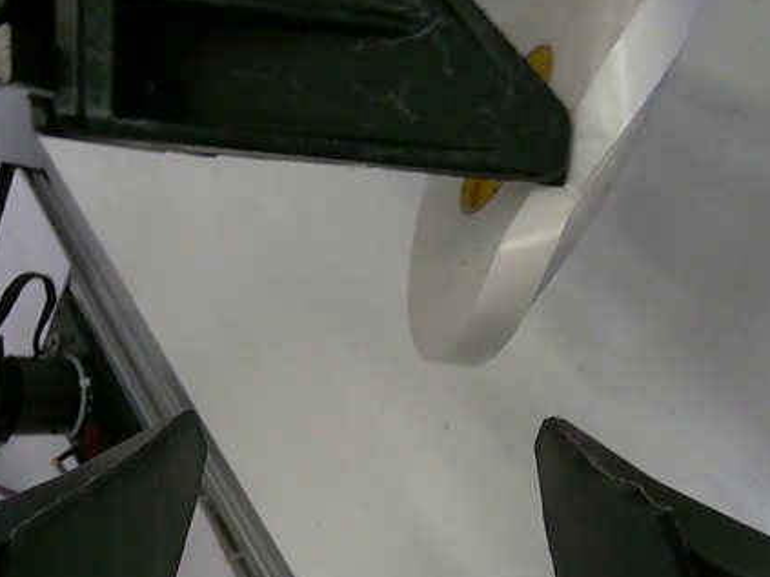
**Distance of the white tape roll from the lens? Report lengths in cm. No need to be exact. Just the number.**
13

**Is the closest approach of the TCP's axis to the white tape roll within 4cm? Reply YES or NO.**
NO

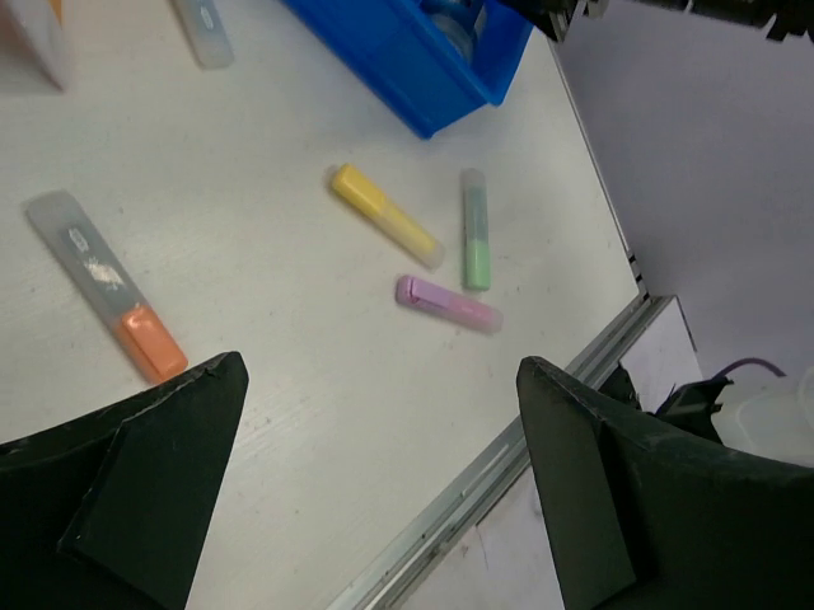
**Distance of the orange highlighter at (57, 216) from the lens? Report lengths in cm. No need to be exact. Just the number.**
27

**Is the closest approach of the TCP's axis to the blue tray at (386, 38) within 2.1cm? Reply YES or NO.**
NO

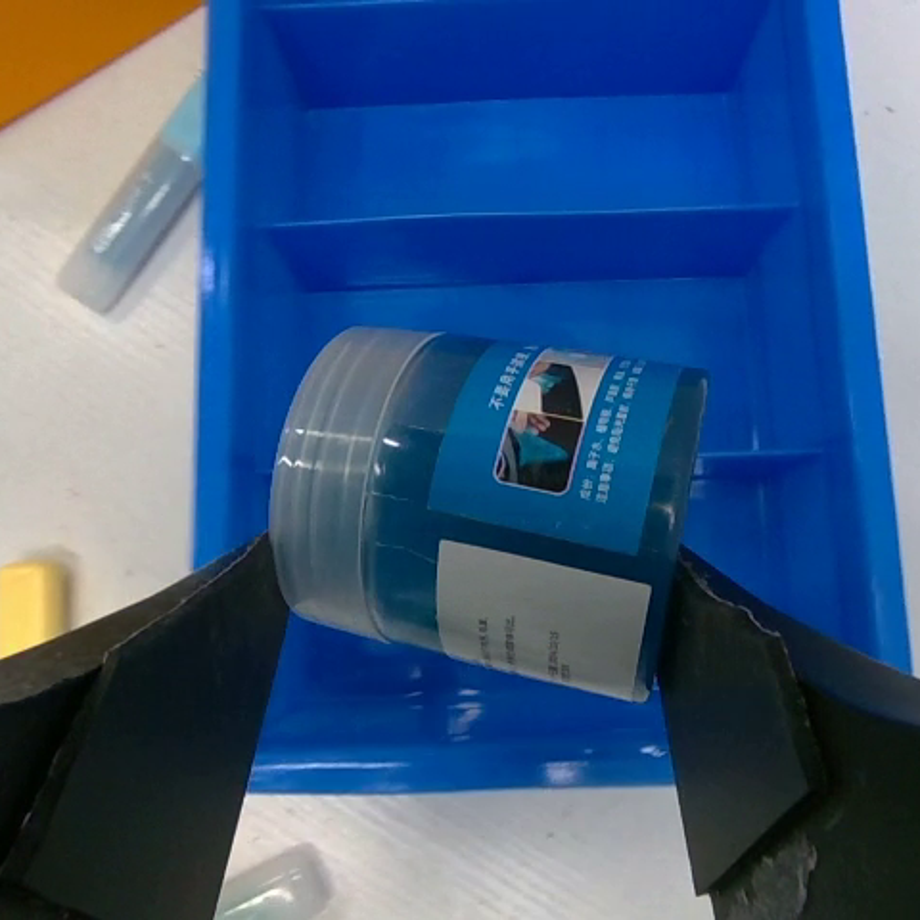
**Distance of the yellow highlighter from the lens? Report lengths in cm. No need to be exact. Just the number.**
28

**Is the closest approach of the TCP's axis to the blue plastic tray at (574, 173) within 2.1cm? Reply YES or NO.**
NO

